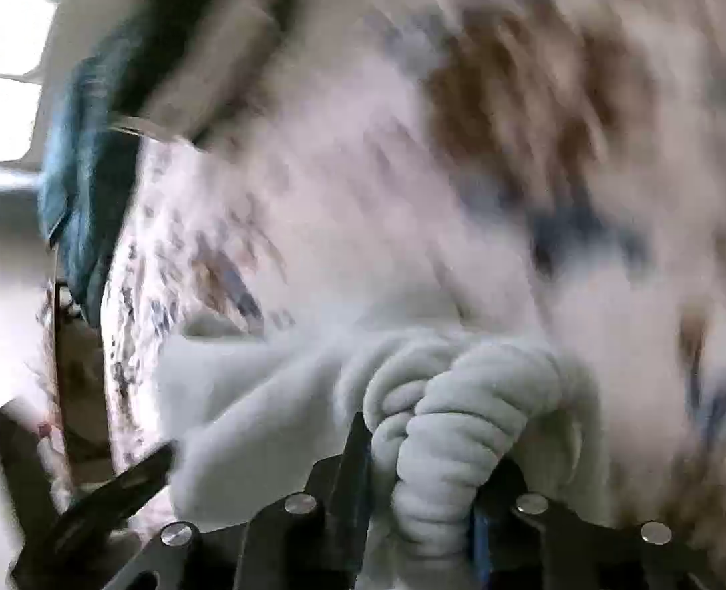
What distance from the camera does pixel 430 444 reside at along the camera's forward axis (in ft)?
0.27

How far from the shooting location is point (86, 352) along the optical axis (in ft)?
5.91

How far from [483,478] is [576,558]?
0.03 metres

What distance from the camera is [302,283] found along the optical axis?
406 mm

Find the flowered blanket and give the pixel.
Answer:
[616, 132]

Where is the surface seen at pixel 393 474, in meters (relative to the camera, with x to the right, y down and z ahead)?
(0.006, 0.043, 0.091)

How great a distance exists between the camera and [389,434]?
0.315 ft

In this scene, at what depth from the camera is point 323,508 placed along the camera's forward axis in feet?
0.25

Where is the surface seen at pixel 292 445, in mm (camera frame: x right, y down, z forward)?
(-27, 54, 142)

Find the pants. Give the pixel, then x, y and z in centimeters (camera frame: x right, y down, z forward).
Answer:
(456, 400), at (2.0, 2.3, 8.5)

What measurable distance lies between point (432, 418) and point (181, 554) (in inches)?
2.36

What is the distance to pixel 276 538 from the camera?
0.07 metres

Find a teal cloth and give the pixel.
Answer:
[76, 166]

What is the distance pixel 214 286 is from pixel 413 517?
20.66 inches

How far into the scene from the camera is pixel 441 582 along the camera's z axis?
81 mm

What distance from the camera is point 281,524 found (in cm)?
7.0

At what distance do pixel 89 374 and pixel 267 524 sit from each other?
2254 mm
